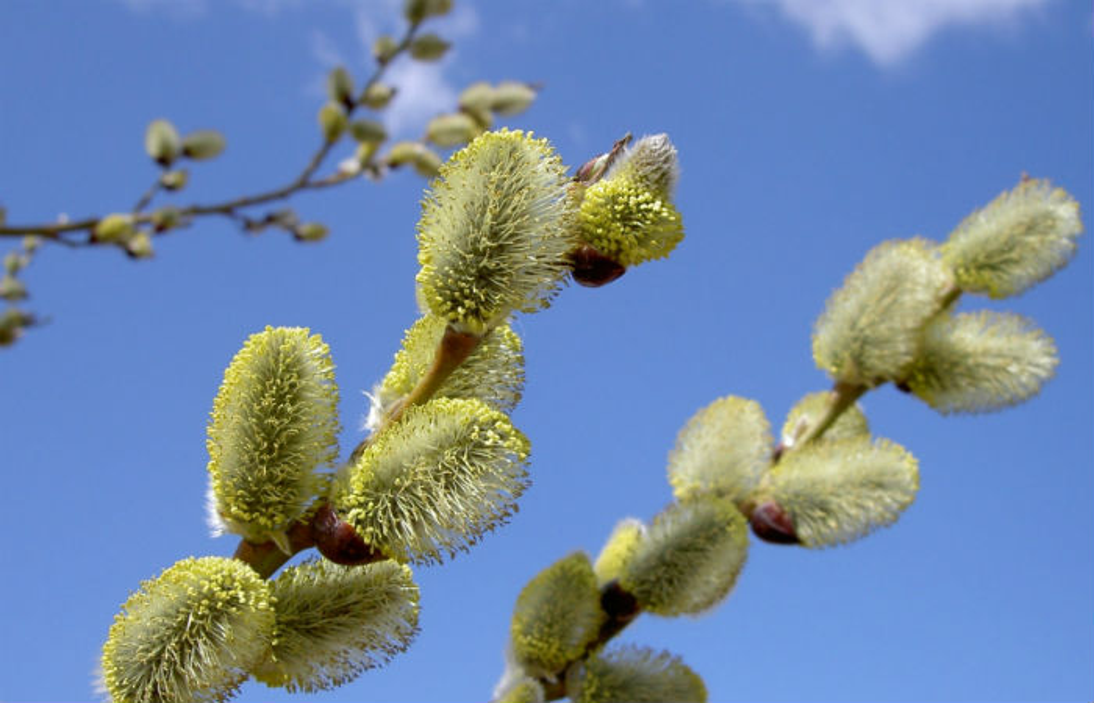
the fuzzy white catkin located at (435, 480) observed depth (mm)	215
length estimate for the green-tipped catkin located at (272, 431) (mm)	28
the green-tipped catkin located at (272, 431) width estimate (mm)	17
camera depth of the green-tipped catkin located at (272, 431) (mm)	217
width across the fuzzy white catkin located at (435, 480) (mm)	19
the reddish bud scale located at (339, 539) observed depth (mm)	217
